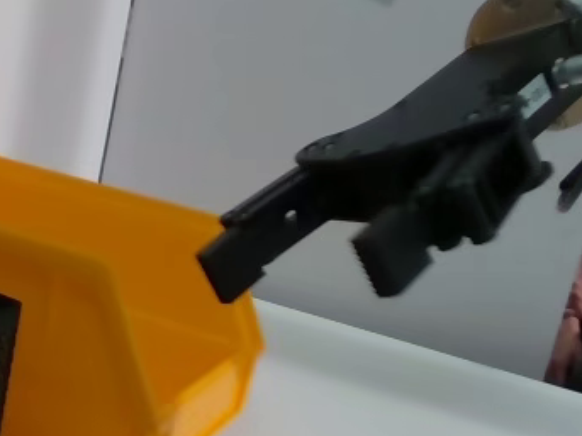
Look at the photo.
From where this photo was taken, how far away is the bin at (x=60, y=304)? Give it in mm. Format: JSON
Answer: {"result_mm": 409}
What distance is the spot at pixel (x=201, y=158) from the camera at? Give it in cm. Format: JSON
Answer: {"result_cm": 86.5}
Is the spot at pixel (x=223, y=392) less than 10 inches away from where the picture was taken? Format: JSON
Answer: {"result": false}
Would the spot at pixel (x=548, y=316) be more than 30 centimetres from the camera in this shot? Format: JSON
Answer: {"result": true}
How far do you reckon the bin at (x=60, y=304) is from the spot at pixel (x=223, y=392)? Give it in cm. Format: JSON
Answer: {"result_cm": 11.2}
